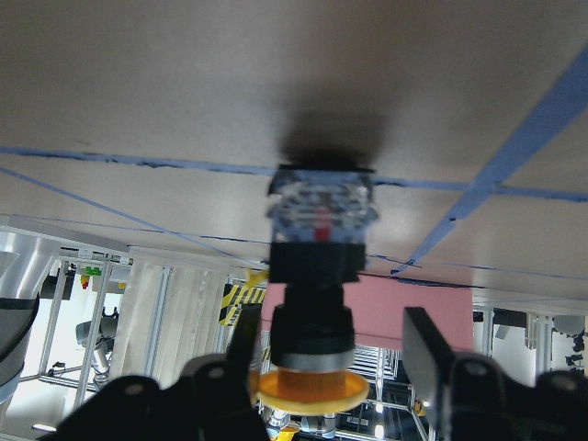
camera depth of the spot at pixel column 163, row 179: 21.0 cm
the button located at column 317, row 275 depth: 14.6 cm
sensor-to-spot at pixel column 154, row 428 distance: 9.8 cm
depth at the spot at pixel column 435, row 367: 11.3 cm
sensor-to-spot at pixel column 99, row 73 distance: 10.7 cm
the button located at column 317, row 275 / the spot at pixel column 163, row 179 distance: 10.5 cm
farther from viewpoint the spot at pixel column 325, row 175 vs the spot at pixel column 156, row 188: the spot at pixel column 156, row 188
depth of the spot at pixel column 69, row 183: 24.7 cm
